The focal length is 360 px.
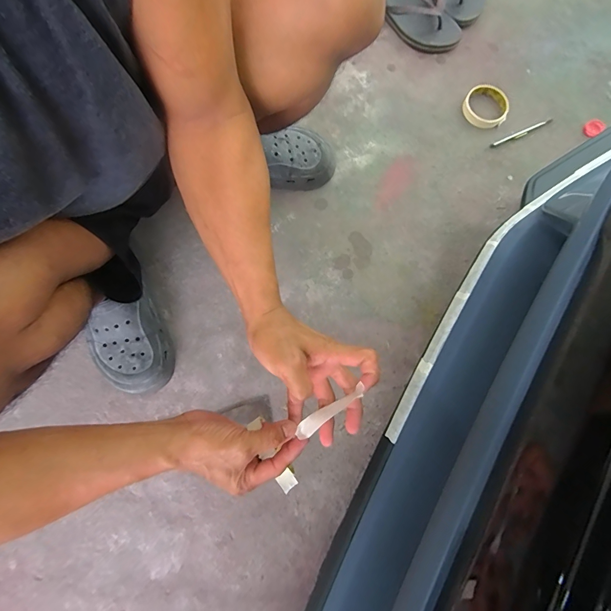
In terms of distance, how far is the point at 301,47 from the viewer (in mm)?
320

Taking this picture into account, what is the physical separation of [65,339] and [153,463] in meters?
0.15

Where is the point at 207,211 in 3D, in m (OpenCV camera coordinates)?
(-0.097, -0.093, 0.351)

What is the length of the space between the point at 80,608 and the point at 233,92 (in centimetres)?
72.8

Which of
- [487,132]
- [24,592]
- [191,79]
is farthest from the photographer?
[487,132]

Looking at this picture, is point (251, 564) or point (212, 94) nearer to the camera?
point (212, 94)

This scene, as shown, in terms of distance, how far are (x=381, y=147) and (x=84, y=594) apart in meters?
0.90

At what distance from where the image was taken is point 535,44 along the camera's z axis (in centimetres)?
73.3

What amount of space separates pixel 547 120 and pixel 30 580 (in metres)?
1.19

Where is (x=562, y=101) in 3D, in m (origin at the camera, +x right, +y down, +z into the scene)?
(0.520, -0.412, 0.718)

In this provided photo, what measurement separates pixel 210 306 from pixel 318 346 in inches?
13.17

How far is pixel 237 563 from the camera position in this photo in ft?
1.81

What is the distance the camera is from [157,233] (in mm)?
661

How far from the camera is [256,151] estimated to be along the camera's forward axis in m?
0.34

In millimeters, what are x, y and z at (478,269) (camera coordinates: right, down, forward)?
(215, -45, 440)

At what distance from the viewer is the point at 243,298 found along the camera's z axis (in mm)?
369

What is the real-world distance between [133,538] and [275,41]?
2.255 feet

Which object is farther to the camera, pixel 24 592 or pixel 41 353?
pixel 24 592

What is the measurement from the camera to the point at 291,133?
0.65m

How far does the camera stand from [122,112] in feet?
0.83

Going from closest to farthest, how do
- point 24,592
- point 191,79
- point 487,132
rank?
point 191,79
point 24,592
point 487,132

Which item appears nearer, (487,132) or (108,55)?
(108,55)

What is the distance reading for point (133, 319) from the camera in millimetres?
552
